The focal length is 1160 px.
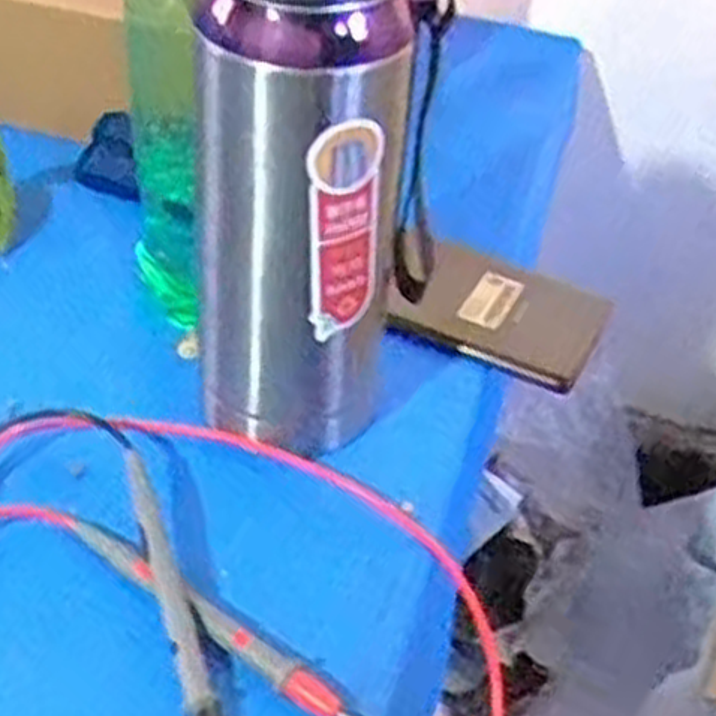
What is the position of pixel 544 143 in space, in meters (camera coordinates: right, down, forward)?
(0.148, -0.171, 0.921)

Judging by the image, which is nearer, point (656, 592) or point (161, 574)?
point (161, 574)

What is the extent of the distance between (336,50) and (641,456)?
0.658m

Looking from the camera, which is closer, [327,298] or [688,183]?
[327,298]

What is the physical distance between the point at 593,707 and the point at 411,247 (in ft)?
1.839

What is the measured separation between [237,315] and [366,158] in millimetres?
93

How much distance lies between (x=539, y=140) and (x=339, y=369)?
48.7cm

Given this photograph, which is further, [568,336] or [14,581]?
[568,336]

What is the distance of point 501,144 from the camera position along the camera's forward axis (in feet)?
3.145

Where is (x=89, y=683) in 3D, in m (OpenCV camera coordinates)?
(-0.094, 0.114, 0.407)

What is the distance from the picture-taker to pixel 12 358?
529mm

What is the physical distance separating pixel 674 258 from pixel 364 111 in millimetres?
681

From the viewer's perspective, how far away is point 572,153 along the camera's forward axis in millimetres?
917

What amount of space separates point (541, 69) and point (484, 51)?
54 millimetres

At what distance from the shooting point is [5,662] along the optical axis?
41.3 cm

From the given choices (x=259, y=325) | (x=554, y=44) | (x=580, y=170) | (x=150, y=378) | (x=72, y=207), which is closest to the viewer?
(x=259, y=325)

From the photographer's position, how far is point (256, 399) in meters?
0.483

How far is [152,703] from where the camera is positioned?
15.78 inches

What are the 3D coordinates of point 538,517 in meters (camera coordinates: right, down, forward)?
(0.143, 0.127, 0.930)

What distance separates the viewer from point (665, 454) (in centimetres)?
99.6

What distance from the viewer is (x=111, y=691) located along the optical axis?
405 mm

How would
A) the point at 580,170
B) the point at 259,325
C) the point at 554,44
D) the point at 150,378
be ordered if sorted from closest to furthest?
the point at 259,325 → the point at 150,378 → the point at 554,44 → the point at 580,170

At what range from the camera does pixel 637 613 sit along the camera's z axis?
904 mm
